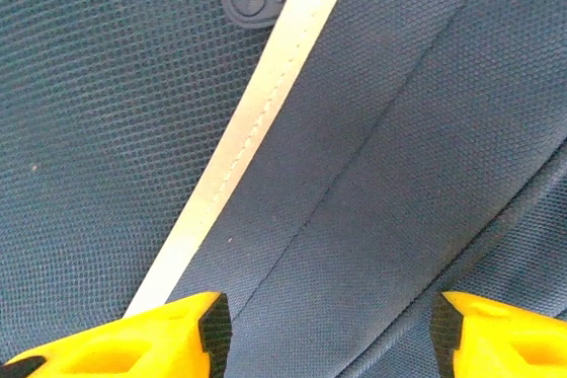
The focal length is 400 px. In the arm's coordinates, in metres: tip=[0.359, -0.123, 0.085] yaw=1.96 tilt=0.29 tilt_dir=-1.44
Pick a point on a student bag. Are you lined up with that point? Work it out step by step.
Student bag: pixel (456, 124)
Where the gripper would land: (347, 270)
Error right in the image ≈ 0.025 m
Error up in the image ≈ 0.042 m
Image right, in the arm's axes = (cos(yaw), sin(yaw)) = (cos(1.96), sin(1.96)) = (-0.379, 0.925)
Image up, in the arm's axes = (-sin(yaw), cos(yaw)) = (-0.925, -0.379)
Move = error right * image right + error up * image up = 0.025 * (-0.379, 0.925) + 0.042 * (-0.925, -0.379) = (-0.048, 0.007) m
New position = tip + move = (0.359, -0.123) + (-0.048, 0.007) = (0.311, -0.116) m
Length of the move = sqrt((-0.048)^2 + 0.007^2) = 0.049 m
Lined up (within 0.02 m)? 0.049 >= 0.02, so no
